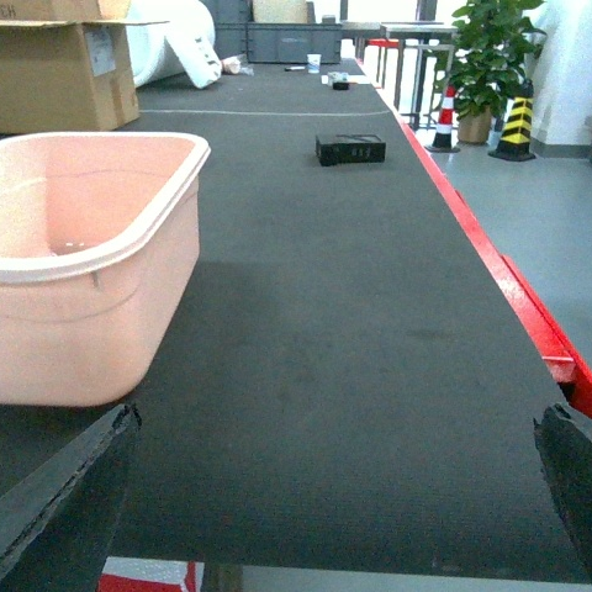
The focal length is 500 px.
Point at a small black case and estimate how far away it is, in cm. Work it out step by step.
Pixel: (350, 148)
Opposite edges: (315, 151), (385, 146)
Size in the image = sqrt((385 - 315)^2 + (151 - 146)^2) = 70 px
Real size: about 14.6 cm
Distance from the camera = focal length * real size / size in the image = 500 * 14.6 / 70 = 104.3 cm
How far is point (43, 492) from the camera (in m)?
0.075
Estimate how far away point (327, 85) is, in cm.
207.5
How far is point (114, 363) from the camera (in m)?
0.364
